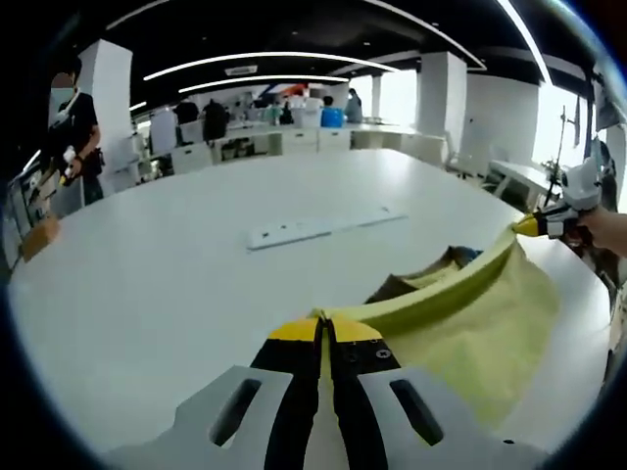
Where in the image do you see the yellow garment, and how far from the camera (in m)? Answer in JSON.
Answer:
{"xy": [470, 333], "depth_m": 0.150}

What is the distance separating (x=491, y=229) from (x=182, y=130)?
237.7 cm

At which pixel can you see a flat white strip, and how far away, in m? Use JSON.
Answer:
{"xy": [318, 225], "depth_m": 0.338}

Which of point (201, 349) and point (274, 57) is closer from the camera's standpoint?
point (201, 349)

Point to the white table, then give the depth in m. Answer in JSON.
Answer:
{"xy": [167, 284], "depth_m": 0.213}

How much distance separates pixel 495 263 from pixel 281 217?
342 mm

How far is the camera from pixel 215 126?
5.359ft

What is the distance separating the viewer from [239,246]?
29.0 cm

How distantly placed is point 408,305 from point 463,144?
16.250 ft

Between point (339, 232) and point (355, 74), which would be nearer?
point (339, 232)

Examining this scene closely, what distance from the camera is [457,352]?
0.136 metres

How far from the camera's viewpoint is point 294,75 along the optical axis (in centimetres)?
489.6

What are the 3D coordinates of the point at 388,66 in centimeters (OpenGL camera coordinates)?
(172.9, 436.7, -395.7)

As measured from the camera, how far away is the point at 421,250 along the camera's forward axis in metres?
0.284

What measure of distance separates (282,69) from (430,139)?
4616 mm

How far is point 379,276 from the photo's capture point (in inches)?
9.55

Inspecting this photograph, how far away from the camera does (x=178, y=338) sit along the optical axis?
0.506 feet

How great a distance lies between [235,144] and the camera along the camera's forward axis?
4.132 m

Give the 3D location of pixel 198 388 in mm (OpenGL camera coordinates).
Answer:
(-107, -134, -116)

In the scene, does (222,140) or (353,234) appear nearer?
(353,234)
